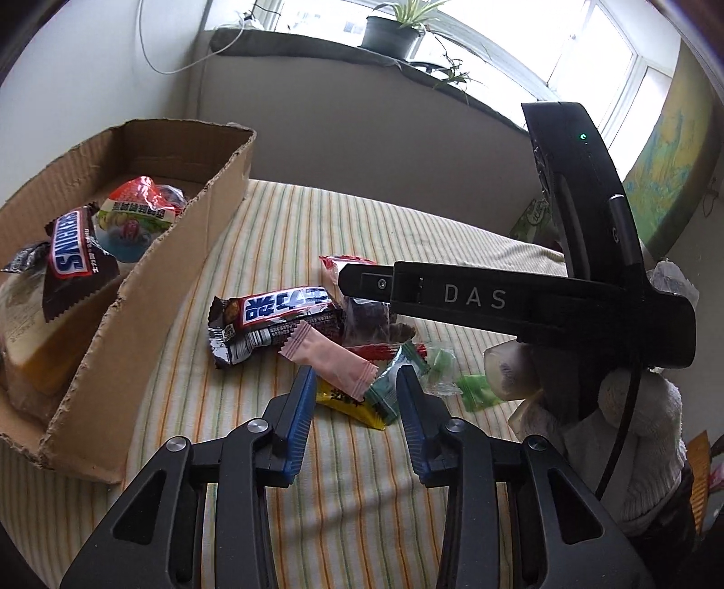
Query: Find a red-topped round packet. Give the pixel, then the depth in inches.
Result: (135, 212), 4 in
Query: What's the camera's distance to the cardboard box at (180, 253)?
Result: Its depth is about 5 in.
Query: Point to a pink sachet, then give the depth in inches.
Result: (327, 357), 5 in
